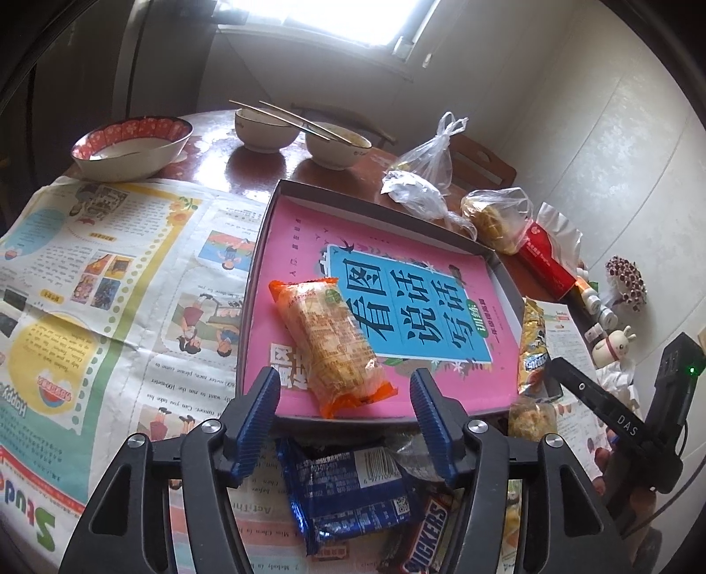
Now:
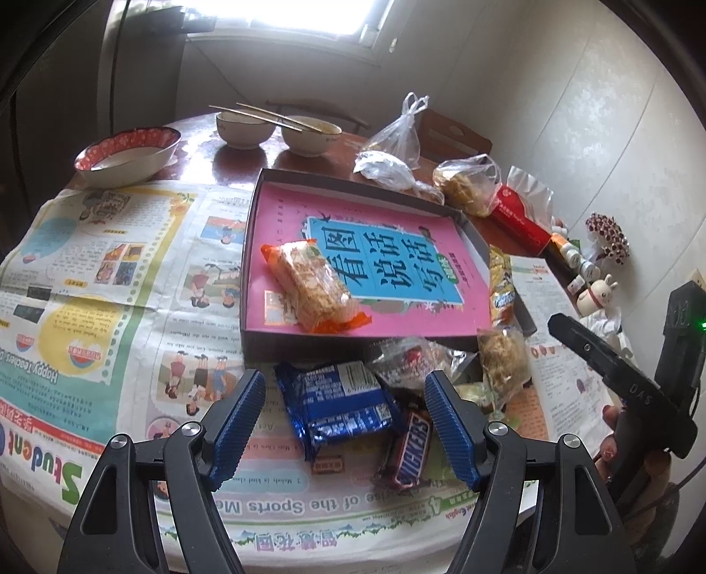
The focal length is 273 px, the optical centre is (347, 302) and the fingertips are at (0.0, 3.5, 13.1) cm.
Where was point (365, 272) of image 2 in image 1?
[390, 322]
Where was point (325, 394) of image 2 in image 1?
[336, 486]
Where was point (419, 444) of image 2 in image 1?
[434, 534]
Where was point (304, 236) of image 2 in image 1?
[322, 269]
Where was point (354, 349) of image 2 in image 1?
[374, 430]
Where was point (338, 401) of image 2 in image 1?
[351, 494]
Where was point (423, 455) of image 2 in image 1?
[437, 544]
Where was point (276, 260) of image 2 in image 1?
[287, 304]
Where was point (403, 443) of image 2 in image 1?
[417, 532]
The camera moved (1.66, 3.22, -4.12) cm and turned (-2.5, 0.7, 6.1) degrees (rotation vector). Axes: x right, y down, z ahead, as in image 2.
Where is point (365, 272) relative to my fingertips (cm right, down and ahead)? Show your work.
Same point in image 1: (390, 322)
Lens distortion: small
Without the rotation = (390, 322) rotated by (2.5, -0.7, -6.1) degrees = (388, 306)
Shift in y = 306 − 272 = 34 px
Pixels from centre = 306 − 302 = 4 px
Depth = (focal length × move down − pixels from centre × move ahead) / shift = (273 × 3.22 − 4 × (-4.12)) / 34 = (879.06 − (-16.48)) / 34 = 895.54 / 34 = 26.3 cm
Right of the camera = (x − centre x) × depth / focal length = (365 − 347) × 26.3 / 273 = 1.7 cm
Down from the camera = (y − centre y) × depth / focal length = (272 − 302) × 26.3 / 273 = -2.9 cm
From the fingertips = (right, down, depth) − fingertips = (1.7, -2.9, 26.3) − (0.0, 3.5, 13.1) = (1.7, -6.4, 13.2) cm
Between the fingers? no
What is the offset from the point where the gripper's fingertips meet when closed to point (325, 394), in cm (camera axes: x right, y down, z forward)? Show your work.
Same point in image 1: (336, 486)
Lens distortion: too large to triangulate
Estimated depth ≈ 16.2 cm
Right of the camera ≈ -1.4 cm
Down from the camera ≈ 5.7 cm
From the fingertips = (right, down, depth) − fingertips = (-1.4, 5.7, 16.2) − (0.0, 3.5, 13.1) = (-1.4, 2.2, 3.1) cm
Between the fingers? no
